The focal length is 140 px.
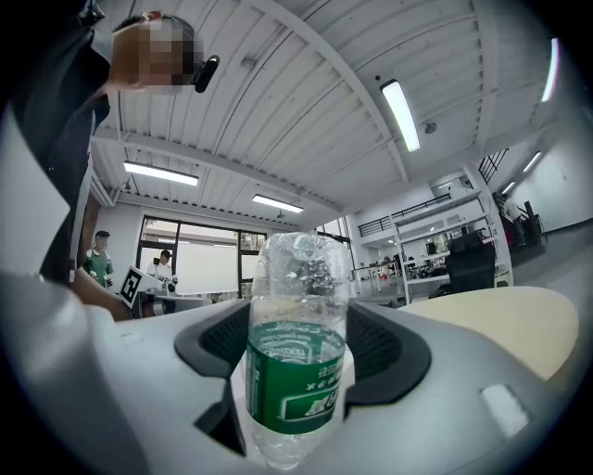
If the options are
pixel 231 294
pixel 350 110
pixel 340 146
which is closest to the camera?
pixel 350 110

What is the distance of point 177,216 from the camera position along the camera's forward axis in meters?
2.852

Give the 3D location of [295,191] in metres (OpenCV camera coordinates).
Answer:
(-0.104, -0.904, 2.834)

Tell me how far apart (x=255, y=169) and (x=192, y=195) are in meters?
1.684

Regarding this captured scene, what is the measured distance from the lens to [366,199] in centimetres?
345.7

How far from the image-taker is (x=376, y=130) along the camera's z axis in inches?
64.30

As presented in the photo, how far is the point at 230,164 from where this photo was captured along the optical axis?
1932 millimetres

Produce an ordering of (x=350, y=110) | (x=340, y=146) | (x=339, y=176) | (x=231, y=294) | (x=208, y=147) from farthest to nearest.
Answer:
(x=231, y=294), (x=339, y=176), (x=340, y=146), (x=208, y=147), (x=350, y=110)

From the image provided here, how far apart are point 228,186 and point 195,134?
4.153 ft

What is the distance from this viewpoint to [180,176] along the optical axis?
1.586 metres

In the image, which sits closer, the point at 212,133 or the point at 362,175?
the point at 212,133

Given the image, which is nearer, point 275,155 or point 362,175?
point 275,155

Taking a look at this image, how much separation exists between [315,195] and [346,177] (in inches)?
33.48

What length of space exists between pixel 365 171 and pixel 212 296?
4662mm

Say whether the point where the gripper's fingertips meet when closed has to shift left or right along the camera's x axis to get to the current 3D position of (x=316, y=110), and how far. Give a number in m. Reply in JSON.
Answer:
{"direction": "right", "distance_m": 0.206}

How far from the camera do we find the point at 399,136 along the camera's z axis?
1693mm

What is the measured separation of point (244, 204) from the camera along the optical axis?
3.379 metres

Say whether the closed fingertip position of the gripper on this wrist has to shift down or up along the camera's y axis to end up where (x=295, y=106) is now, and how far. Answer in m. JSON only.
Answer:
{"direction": "up", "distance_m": 1.566}

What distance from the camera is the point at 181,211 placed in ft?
9.041

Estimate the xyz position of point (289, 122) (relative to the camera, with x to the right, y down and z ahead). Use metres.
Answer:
(-0.136, -1.441, 1.516)

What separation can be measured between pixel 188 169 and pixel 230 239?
7.681 feet

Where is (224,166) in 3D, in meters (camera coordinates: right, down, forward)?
(-1.150, -1.045, 1.861)

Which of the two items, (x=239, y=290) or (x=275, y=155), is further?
(x=239, y=290)

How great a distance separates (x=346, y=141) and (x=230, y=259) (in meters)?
3.925

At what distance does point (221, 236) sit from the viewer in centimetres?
371.4

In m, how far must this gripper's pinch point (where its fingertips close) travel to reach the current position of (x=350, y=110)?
2.156

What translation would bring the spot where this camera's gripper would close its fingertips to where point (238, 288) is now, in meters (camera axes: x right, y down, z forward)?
(-1.727, 1.440, 3.515)
